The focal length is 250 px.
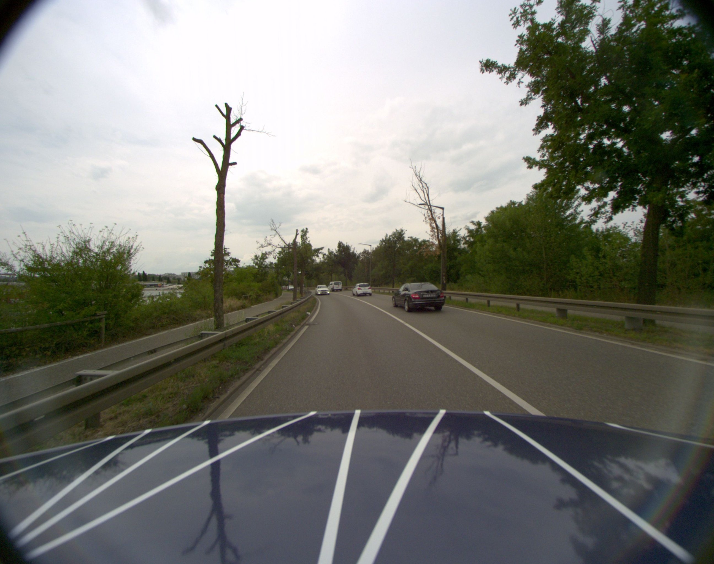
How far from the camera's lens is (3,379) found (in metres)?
4.03

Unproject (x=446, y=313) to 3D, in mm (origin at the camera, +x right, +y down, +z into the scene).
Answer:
(3622, 1177, 10343)

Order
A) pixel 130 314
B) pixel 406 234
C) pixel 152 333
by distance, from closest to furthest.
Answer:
pixel 130 314
pixel 152 333
pixel 406 234

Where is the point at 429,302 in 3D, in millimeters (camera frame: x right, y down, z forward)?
(2963, 730, 10415)

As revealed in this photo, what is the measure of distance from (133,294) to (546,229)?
857 inches

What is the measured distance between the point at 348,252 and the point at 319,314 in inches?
1490

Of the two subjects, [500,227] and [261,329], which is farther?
[500,227]

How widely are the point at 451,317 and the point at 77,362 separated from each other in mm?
11408

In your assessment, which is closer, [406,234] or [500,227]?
[500,227]

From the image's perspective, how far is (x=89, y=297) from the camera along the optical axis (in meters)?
6.14

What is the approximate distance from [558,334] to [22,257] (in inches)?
514

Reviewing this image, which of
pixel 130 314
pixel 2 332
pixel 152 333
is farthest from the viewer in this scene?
pixel 152 333

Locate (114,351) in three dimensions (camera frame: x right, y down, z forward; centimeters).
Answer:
(-590, 161, 607)

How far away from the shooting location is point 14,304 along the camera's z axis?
198 inches

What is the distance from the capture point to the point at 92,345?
5781 millimetres

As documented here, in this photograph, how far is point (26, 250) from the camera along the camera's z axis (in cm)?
522

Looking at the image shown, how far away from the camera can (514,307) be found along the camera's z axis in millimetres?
9715

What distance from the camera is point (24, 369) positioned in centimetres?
445

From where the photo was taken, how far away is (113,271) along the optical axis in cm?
631

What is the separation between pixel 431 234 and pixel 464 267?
1767cm

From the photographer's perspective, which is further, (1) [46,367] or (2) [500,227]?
(2) [500,227]

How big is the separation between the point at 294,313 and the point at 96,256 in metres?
6.17

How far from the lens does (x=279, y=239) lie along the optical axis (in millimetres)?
17704
